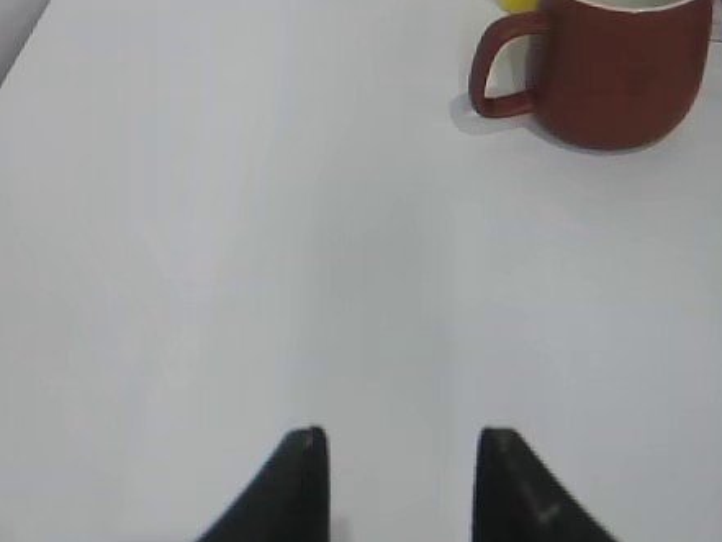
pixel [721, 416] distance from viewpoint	0.309 m
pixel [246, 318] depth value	0.361 m
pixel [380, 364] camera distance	0.338 m
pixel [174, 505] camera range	0.304 m
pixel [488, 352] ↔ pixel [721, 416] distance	0.092 m
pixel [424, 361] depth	0.338 m
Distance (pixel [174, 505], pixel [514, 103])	0.259 m
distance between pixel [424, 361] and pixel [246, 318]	0.083 m
